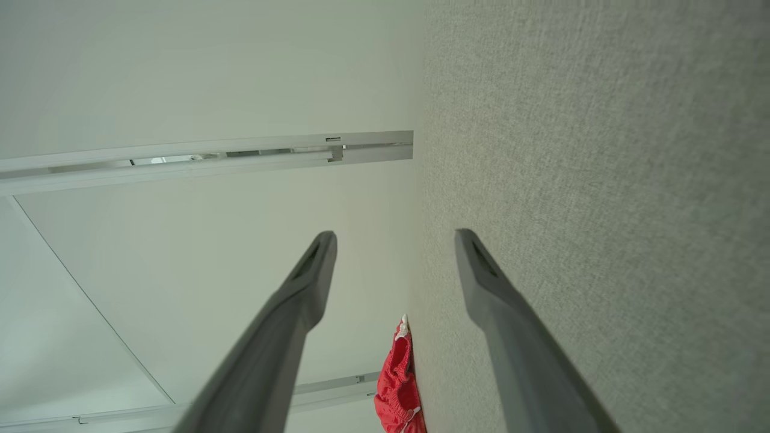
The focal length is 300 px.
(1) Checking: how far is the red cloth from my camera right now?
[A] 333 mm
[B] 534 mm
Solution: B
